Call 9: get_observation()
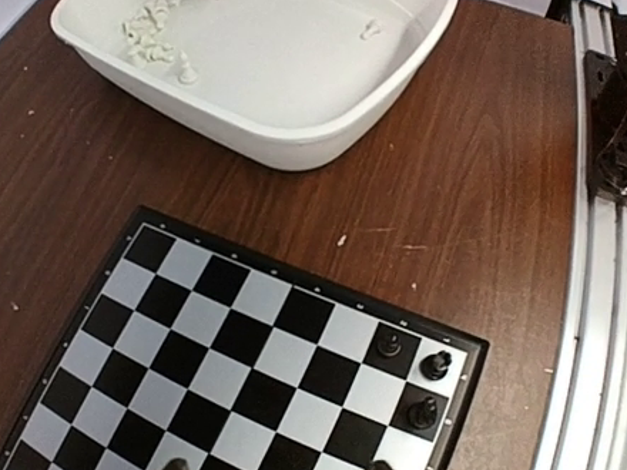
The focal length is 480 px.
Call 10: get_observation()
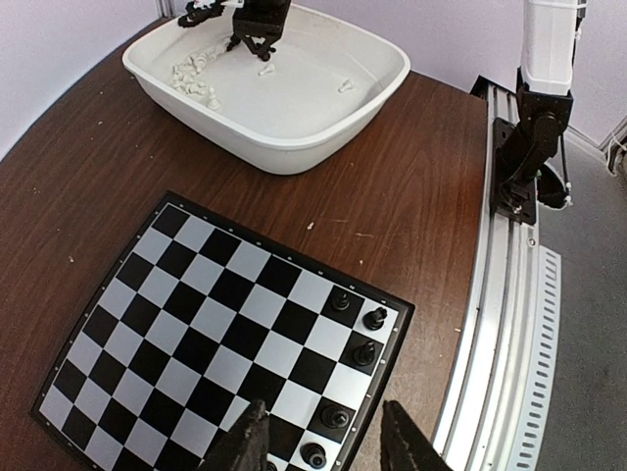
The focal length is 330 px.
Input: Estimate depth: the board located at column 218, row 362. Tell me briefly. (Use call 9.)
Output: Somewhere near 11.9 inches.
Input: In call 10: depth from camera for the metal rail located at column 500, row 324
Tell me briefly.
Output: Roughly 12.1 inches.
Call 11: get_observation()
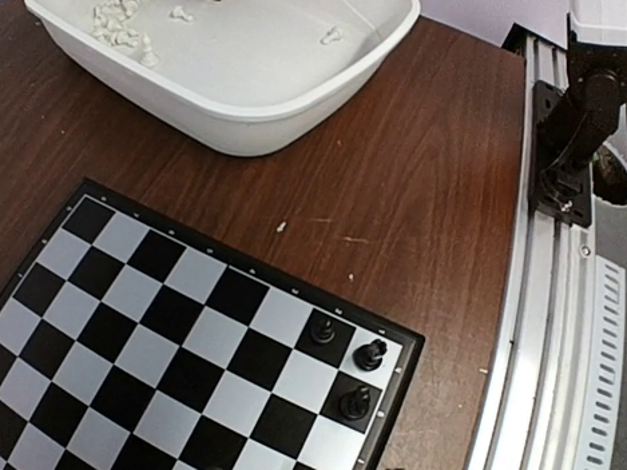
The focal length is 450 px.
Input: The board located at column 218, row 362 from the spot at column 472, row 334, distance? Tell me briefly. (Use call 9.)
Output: approx 7.0 inches
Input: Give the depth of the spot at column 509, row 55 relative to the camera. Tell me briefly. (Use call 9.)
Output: Maybe 18.0 inches.
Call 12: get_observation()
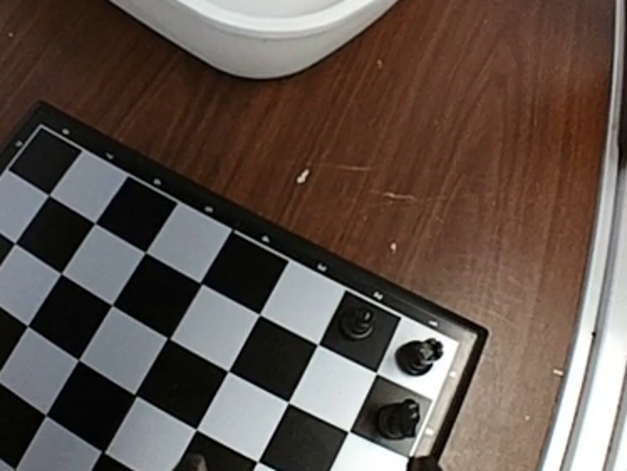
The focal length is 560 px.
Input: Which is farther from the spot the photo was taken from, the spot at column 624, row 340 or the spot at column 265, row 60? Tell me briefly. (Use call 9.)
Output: The spot at column 265, row 60 is the farther one.
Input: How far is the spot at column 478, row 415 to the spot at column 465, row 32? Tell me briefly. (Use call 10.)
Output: Straight line: 22.7 inches.
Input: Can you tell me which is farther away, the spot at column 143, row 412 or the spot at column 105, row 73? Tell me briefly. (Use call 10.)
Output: It's the spot at column 105, row 73.
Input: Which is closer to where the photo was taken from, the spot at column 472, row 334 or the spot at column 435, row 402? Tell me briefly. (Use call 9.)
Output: The spot at column 435, row 402.
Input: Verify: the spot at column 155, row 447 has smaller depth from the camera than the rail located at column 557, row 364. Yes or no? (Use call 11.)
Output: yes
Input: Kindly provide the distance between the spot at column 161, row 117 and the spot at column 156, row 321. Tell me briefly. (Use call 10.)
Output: The distance is about 11.5 inches.
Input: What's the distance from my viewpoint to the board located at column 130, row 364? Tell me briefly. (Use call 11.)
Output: I'd estimate 10.0 inches.
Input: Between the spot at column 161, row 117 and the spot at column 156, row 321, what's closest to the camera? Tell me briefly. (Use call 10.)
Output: That would be the spot at column 156, row 321.
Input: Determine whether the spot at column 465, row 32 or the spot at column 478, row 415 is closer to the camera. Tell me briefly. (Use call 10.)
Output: The nearer one is the spot at column 478, row 415.
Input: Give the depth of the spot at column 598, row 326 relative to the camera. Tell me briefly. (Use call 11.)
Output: The spot at column 598, row 326 sits about 12.9 inches away.
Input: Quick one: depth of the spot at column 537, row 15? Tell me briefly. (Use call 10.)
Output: Looks like 8.7 inches.
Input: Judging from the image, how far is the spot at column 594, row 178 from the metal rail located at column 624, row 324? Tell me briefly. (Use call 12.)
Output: They're about 3.9 inches apart.
